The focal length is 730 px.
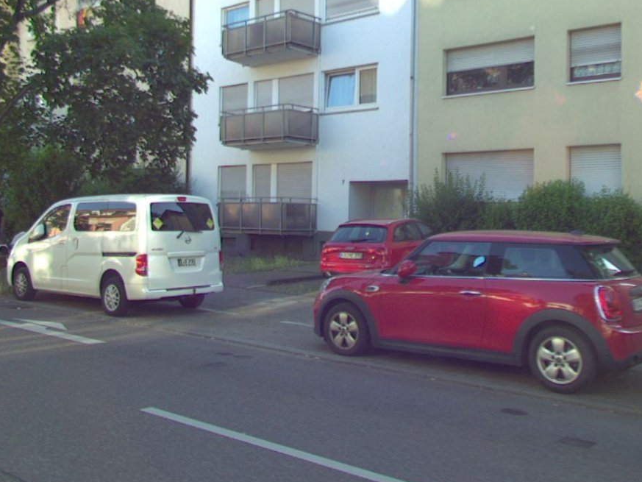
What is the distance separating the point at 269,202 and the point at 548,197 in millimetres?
9926

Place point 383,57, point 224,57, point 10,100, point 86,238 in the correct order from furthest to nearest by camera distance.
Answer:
1. point 224,57
2. point 383,57
3. point 10,100
4. point 86,238

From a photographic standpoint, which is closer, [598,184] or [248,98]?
[598,184]

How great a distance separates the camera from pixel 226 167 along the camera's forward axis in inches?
995

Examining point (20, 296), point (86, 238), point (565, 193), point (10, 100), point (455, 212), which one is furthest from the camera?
point (455, 212)

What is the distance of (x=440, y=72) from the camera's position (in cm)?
1974

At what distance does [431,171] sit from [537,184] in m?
3.00

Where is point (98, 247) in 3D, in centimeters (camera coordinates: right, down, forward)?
(-343, 10, 1125)

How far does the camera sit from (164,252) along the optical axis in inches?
428

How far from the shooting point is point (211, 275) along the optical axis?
458 inches

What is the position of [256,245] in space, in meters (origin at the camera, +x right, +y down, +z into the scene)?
(-2.15, 0.13, 24.43)

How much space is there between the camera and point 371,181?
2140 cm

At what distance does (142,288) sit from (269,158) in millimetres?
13725

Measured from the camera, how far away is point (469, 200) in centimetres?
1846

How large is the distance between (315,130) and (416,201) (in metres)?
4.65

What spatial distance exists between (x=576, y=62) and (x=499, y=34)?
82.7 inches

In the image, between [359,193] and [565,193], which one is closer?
[565,193]

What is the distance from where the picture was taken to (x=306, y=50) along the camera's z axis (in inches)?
875

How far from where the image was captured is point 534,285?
701cm

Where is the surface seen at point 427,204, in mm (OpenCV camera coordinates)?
(2714, -901, 18762)

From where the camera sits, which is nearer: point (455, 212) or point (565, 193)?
point (565, 193)

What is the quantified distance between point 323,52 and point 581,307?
17071 mm

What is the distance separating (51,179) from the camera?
19667mm
